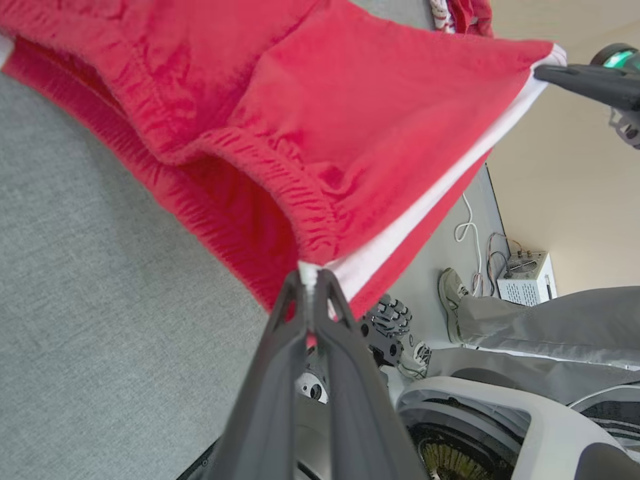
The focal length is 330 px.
Please tell me the depth of the spot at column 65, row 291 as seen from the camera.
[1] 7 cm
[2] 14 cm

2

which is nearer, the spot at column 95, row 450 or the spot at column 1, row 273
[1] the spot at column 1, row 273
[2] the spot at column 95, row 450

1

Is the spot at column 109, row 417 or is the spot at column 4, row 367 the farther one from the camera?
[1] the spot at column 4, row 367
[2] the spot at column 109, row 417

2

Taking 8 cm as the threshold, is the spot at column 23, row 109 beyond it from the camera?
[1] Yes
[2] No

1

Based on this photo, what's the distance between the spot at column 65, row 291 and the spot at column 95, row 450?
[1] 8 cm
[2] 4 cm
[3] 2 cm

1

From the camera, how far is the spot at column 88, row 237?
[1] 3 cm
[2] 5 cm
[3] 9 cm
[4] 15 cm

4

How far does the spot at column 23, row 109 sit from the spot at column 1, row 273?
[1] 5 cm
[2] 7 cm

2

